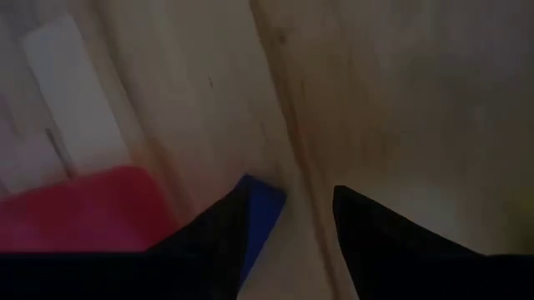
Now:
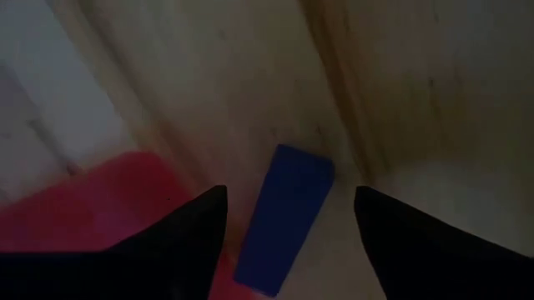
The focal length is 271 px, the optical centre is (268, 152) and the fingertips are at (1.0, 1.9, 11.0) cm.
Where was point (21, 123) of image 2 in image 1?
[37, 129]
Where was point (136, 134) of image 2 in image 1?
[131, 147]
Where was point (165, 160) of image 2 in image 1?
[152, 176]
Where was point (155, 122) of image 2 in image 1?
[147, 139]
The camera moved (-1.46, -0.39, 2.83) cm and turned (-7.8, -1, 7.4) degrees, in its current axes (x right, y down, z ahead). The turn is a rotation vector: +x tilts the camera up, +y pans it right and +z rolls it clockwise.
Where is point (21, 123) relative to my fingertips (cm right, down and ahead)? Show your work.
In image 1: (37, 129)
Lens distortion: small
With the camera's turn undone = (37, 129) rotated by (7.8, 1, -7.4) degrees = (39, 122)
Parallax in x = 39 - 21 = 18 px
Pixels from centre = 39 - 268 = -229 px
Depth = (focal length * move right - pixels from centre * move ahead) / parallax = (271 * (-1.46) - (-229) * 2.83) / 18 = (-395.66 - (-648.07)) / 18 = 252.41 / 18 = 14.0 cm
Right of the camera ≈ -13.0 cm
Down from the camera ≈ -1.5 cm
Offset = (right, down, depth) - fingertips = (-13.0, -1.5, 14.0) - (1.0, 1.9, 11.0) = (-14.0, -3.4, 3.0) cm
Between the fingers? no
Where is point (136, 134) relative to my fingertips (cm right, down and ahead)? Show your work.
In image 1: (131, 147)
Lens distortion: small
With the camera's turn undone = (131, 147) rotated by (7.8, 1, -7.4) degrees = (134, 128)
Parallax in y = 128 - 134 = -6 px, too small to triangulate
Depth by eye ≈ 13.2 cm
Right of the camera = (x - centre x) * depth / focal length = (136 - 268) * 13.2 / 271 = -6.4 cm
Down from the camera = (y - centre y) * depth / focal length = (134 - 152) * 13.2 / 271 = -0.9 cm
Offset = (right, down, depth) - fingertips = (-6.4, -0.9, 13.2) - (1.0, 1.9, 11.0) = (-7.4, -2.8, 2.2) cm
Between the fingers? no
